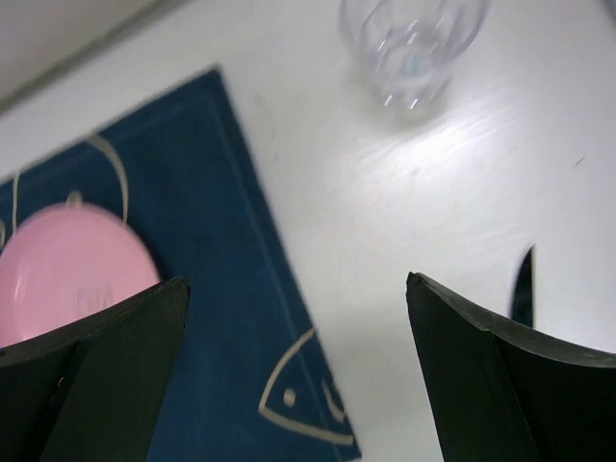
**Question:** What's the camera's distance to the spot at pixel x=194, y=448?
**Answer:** Depth: 0.354 meters.

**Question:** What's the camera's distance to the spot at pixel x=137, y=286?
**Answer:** Depth: 0.362 meters.

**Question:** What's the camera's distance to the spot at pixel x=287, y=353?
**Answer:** Depth: 0.331 meters.

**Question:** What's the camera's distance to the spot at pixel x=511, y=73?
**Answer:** Depth: 0.289 meters.

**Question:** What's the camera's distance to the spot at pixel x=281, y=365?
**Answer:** Depth: 0.333 meters.

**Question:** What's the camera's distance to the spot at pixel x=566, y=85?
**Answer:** Depth: 0.280 meters.

